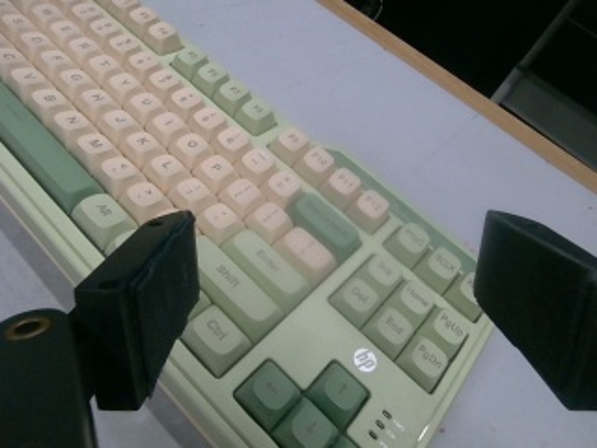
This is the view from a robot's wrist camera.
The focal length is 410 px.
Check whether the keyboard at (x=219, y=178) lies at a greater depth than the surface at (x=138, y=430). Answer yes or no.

yes

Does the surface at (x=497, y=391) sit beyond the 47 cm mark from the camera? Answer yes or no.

no

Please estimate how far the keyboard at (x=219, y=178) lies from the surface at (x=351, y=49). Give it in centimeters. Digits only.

27.4

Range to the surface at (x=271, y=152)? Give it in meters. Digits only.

0.225

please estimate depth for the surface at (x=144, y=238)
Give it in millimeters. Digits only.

85

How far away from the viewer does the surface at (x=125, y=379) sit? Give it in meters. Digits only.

0.068

